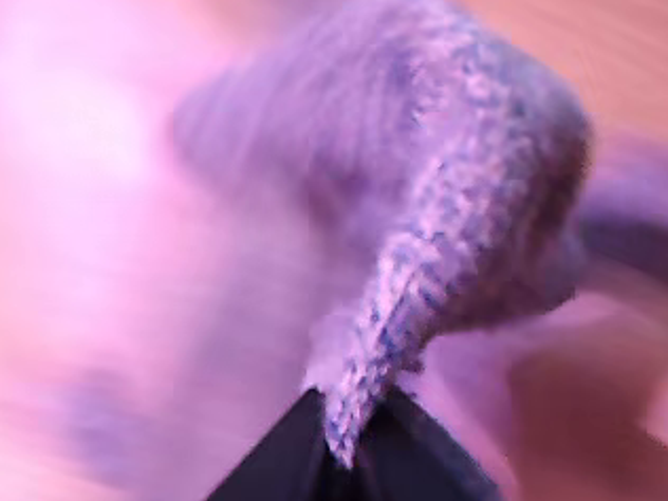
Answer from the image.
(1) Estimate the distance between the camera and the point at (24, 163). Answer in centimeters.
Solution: 34.4
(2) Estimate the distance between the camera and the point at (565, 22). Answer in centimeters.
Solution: 33.9
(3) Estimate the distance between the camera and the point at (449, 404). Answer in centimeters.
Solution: 30.3
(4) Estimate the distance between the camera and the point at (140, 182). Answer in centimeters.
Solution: 33.7
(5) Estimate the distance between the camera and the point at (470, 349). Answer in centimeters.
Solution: 30.7
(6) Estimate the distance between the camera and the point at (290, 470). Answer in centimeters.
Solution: 10.5
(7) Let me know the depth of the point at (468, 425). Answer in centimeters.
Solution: 30.0
